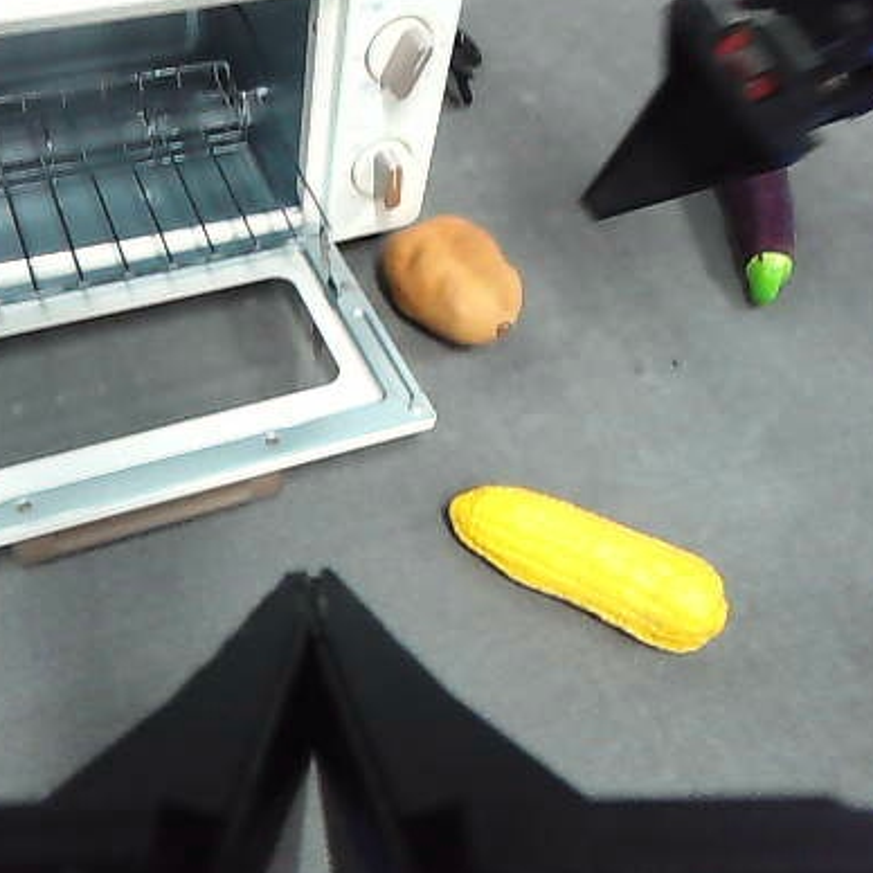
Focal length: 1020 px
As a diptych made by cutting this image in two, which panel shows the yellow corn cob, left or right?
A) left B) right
B) right
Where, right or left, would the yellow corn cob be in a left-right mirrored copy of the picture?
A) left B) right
A) left
